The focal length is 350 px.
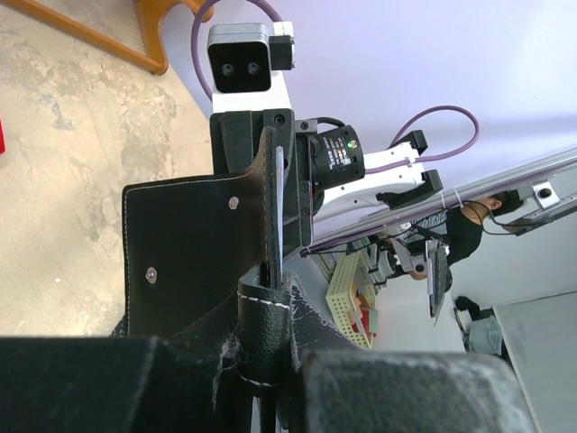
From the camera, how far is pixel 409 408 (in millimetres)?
29

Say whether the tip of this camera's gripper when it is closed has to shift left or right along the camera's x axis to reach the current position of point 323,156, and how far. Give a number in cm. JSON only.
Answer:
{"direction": "right", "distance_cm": 3.6}

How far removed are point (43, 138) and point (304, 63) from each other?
0.52 meters

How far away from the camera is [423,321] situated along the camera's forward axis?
3056 millimetres

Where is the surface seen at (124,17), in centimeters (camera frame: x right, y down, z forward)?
(-33.5, -40.1, 68.9)

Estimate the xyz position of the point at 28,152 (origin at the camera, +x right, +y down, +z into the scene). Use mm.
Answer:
(-338, -86, 443)

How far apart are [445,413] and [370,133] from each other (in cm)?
84.5

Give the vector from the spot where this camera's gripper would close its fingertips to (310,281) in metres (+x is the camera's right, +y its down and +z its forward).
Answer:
(0.059, 0.157, 0.881)

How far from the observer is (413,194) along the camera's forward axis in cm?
51.2

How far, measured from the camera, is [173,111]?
735mm

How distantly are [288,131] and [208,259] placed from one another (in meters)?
0.11

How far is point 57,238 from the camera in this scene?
44.0 centimetres

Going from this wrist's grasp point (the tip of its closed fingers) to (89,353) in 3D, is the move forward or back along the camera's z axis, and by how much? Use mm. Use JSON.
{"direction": "back", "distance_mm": 116}

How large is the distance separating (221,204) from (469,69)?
0.74 meters

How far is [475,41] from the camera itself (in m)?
0.68

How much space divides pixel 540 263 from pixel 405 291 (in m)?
1.12

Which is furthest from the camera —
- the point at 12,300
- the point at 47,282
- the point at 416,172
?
the point at 416,172

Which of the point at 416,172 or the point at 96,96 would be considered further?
the point at 96,96

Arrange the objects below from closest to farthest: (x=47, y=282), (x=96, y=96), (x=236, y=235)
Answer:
(x=236, y=235) < (x=47, y=282) < (x=96, y=96)

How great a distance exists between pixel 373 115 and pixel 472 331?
108.32 inches

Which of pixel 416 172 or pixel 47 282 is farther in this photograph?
pixel 416 172

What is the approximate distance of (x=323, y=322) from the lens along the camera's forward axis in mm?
89

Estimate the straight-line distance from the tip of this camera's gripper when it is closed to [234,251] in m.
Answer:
0.03

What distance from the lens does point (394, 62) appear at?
72.8 centimetres

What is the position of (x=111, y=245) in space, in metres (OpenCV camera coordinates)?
(-0.264, 0.038, 0.506)

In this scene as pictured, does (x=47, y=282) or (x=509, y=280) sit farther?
(x=509, y=280)

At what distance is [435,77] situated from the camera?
72.9 cm
